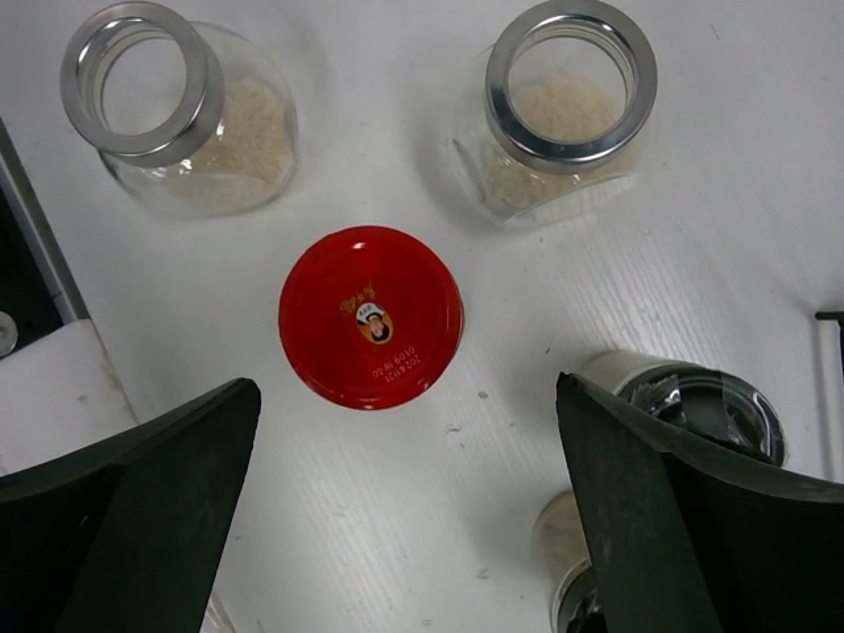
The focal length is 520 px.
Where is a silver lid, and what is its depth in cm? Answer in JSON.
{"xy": [590, 20], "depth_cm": 21.1}
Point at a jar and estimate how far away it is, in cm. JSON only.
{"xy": [198, 139], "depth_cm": 23.3}
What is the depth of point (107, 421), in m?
0.333
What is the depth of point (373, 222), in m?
0.322
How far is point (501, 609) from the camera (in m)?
0.313
